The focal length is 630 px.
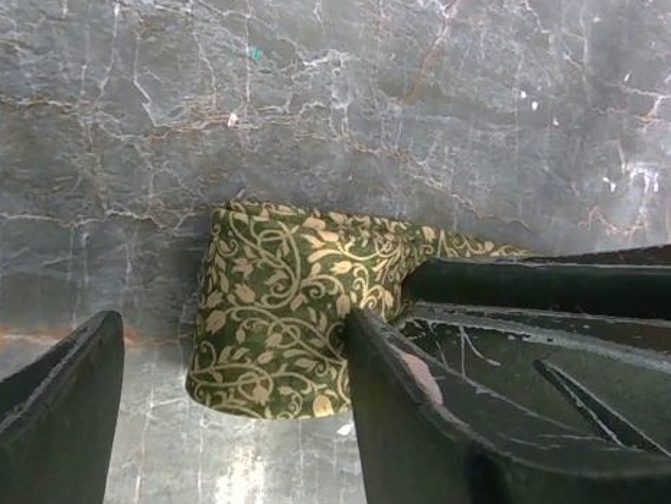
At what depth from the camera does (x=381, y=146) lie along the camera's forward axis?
7.73 inches

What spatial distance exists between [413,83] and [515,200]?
0.065 meters

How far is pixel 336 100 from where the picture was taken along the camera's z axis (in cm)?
18.4

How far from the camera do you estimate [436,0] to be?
0.200 metres

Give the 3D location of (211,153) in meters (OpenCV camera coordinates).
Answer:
(-0.033, -0.026, 0.162)

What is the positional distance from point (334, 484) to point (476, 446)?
0.467ft

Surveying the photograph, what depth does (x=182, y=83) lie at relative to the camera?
154mm

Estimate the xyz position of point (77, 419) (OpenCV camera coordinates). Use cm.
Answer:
(-4.3, 2.8, 10.0)

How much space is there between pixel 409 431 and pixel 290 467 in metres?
0.110

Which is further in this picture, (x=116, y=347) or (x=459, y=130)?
(x=459, y=130)

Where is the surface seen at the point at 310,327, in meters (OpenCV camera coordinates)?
(-0.006, 0.018, 0.151)

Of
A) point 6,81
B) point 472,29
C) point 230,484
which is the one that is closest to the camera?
point 6,81

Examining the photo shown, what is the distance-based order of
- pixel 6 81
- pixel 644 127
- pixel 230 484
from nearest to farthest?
pixel 6 81 → pixel 230 484 → pixel 644 127

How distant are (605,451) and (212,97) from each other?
12.1 cm

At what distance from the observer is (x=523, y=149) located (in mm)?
235

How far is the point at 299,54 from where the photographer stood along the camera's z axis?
0.173 m

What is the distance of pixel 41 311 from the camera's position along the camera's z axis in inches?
5.57

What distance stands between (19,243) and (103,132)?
0.033 m

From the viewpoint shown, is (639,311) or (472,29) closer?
(639,311)

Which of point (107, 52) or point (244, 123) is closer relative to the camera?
point (107, 52)

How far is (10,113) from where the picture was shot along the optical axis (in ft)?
0.428

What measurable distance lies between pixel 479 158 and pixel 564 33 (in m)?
0.060

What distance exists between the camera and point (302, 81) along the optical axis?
0.175 m
